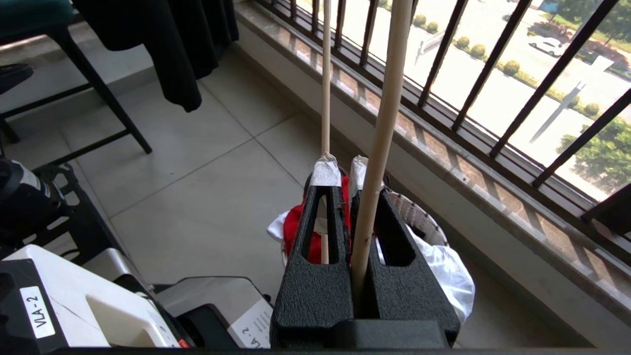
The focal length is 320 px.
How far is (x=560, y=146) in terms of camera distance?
2.489ft

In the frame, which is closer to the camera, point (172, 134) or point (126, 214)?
point (126, 214)

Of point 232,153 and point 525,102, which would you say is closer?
point 525,102

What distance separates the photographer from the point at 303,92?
1272 mm

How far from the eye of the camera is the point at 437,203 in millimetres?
999

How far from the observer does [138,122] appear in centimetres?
132.4

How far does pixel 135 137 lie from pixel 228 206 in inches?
16.83

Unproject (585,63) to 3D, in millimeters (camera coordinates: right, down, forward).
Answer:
(529, -222, 631)

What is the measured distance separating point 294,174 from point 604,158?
2.854 ft

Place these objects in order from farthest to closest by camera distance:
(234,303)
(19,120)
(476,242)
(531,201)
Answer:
(19,120) → (476,242) → (531,201) → (234,303)

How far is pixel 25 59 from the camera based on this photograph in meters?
1.103

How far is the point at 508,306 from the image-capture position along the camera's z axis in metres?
0.938

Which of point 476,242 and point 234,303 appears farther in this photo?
point 476,242

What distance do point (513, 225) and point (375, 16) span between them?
0.689 metres

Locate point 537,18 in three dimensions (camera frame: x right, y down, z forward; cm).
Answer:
(44.8, -32.1, 65.1)

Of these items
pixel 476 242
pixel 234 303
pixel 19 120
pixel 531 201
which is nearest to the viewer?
pixel 234 303

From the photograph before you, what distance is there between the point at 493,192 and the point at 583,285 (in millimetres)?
280

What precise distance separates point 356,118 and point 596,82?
0.622 meters

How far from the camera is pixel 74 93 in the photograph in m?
1.259

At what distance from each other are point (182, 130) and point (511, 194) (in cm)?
118.1

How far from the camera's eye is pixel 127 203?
1.103 m

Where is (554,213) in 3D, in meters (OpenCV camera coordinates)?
(0.589, 0.092, 0.793)

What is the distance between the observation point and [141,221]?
1.066 m
